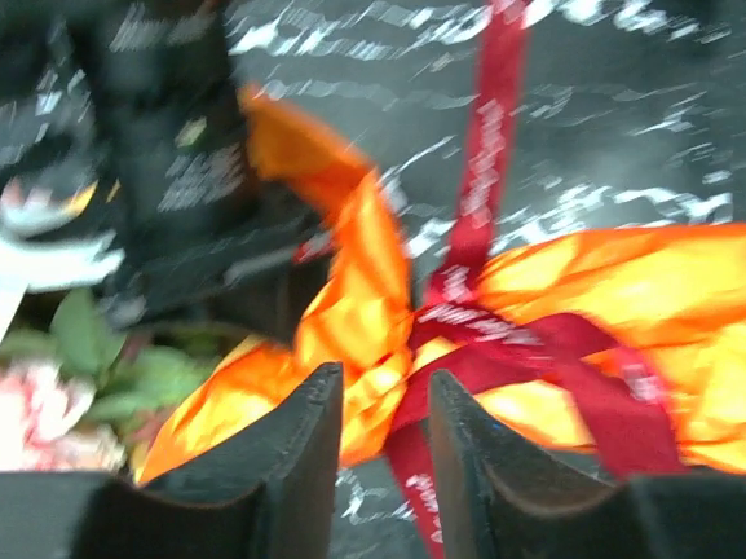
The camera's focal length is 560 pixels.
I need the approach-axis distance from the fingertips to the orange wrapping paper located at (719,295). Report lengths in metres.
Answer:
Approx. 0.081 m.
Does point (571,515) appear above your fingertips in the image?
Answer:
No.
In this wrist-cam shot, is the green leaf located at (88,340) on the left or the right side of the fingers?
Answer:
left
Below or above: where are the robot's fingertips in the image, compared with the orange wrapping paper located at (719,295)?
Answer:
The robot's fingertips appear below the orange wrapping paper located at (719,295) in the image.
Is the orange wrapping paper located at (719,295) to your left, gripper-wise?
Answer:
no
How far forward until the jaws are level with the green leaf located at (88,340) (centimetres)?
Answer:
Still 7.2 cm.
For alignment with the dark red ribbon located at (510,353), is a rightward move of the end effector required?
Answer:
yes
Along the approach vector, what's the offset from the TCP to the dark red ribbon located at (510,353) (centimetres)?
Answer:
Something like 6.5 cm.
